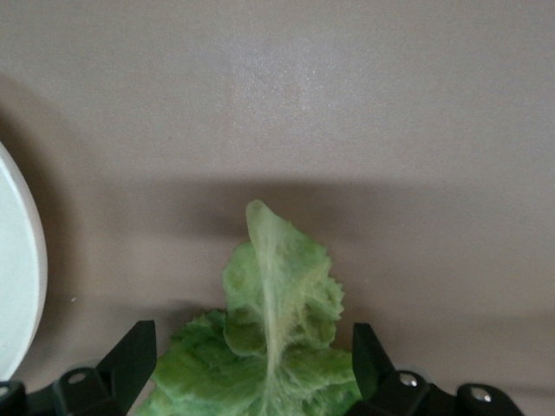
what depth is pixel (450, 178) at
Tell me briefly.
Roughly 164 millimetres.
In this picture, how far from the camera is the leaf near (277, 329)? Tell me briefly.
Estimated at 161 millimetres.
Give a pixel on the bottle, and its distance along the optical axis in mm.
I don't see the bottle anywhere in the frame.
